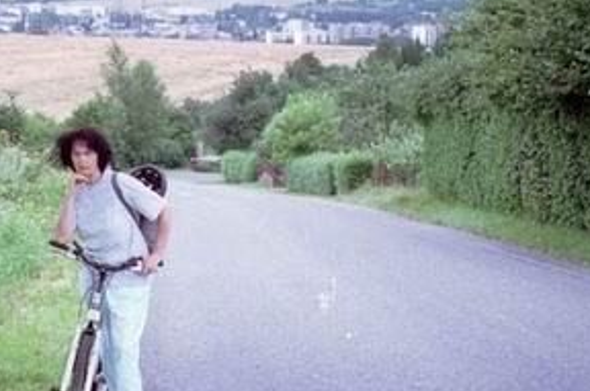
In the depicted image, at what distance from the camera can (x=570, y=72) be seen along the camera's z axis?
19.1 metres

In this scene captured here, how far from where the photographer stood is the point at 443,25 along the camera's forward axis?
110 ft

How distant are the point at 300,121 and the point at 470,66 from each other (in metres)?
36.9

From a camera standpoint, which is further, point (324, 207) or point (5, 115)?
point (5, 115)

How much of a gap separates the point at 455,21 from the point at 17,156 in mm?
14256

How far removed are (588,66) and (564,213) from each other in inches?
178

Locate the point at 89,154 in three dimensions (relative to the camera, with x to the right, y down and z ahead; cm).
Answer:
(-125, -25, 679)

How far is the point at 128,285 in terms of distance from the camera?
7.05 meters

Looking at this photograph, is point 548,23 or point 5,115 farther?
point 5,115

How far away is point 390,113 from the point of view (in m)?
71.6

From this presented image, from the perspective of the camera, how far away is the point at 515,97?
23.4 meters

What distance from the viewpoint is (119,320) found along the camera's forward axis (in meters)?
7.00

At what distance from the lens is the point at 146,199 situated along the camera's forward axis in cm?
693

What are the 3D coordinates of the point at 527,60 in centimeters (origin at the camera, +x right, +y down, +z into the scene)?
(415, -244, 2072)

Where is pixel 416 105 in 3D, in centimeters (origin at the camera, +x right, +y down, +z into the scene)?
(353, -264, 3334)

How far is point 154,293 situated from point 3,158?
9.45 m

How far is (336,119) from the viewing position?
67130 millimetres

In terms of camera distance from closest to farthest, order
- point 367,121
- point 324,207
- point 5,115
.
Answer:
point 324,207 < point 5,115 < point 367,121

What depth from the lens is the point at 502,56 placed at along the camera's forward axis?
22.4 meters

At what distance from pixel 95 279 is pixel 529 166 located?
1842cm

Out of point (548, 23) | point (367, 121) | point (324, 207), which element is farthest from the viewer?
point (367, 121)

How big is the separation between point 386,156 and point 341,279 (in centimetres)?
3129
